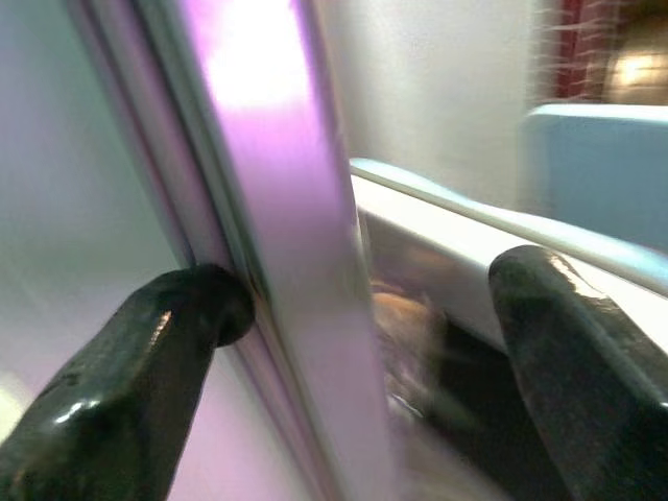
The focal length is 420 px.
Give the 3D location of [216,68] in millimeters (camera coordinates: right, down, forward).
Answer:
(-19, -30, 71)

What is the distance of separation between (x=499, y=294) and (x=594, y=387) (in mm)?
33

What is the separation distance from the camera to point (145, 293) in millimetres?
74

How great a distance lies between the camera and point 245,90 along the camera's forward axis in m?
0.075

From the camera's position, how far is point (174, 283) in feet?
0.253

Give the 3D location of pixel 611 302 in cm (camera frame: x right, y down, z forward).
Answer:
(4.8, 0.9, 7.0)

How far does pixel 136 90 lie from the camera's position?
71mm

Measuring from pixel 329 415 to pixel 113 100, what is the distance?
102mm

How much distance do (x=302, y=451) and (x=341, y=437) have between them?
0.046ft

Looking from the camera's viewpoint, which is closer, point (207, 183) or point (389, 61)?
point (207, 183)

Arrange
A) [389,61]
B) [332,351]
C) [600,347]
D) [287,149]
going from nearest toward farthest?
1. [600,347]
2. [287,149]
3. [332,351]
4. [389,61]

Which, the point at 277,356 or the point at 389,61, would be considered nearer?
the point at 277,356

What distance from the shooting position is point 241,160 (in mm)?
79

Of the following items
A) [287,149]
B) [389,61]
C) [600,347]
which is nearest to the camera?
[600,347]

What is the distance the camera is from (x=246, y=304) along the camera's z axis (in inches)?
3.62

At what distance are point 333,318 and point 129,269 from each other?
5.1 cm

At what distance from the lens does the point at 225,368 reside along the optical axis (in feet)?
0.359

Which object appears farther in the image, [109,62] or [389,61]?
[389,61]

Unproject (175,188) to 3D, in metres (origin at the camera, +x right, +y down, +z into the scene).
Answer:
(-0.030, -0.011, 0.082)

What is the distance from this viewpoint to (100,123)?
7.4 cm

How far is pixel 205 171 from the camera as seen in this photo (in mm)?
80
